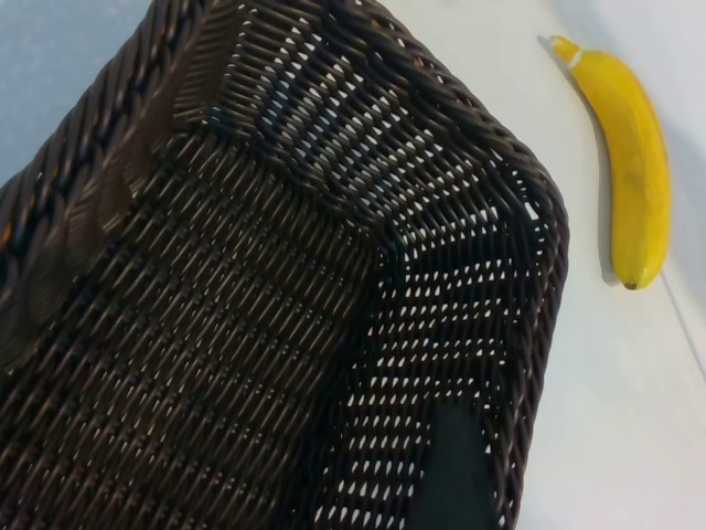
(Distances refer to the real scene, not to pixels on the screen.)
Distance of the spot at pixel [620, 327] relative to the spot at pixel [525, 94]? Around 20.4 centimetres.
what is distance of the spot at pixel [525, 94] to the camera About 44.8 centimetres from the camera.
Now find how far the spot at pixel [89, 444] is from the spot at pixel [594, 162]. Close to 41.5 centimetres.
Of the spot at pixel [51, 129] and the spot at pixel [620, 327], which one is farther from the camera? The more distant is the spot at pixel [620, 327].
Does the spot at pixel [89, 444] lie farther from the camera than the spot at pixel [594, 162]? No.
Along the viewing direction, how far away is the spot at pixel [602, 262]? It's about 47.9 centimetres away.
What is the distance between the camera and the spot at pixel [607, 95]? Roughly 45.8 centimetres.
